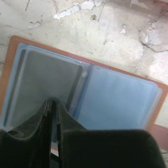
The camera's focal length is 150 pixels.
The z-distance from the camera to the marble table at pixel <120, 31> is 150 mm.
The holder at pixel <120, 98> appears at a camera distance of 158 mm.
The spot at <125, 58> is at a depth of 154 mm.
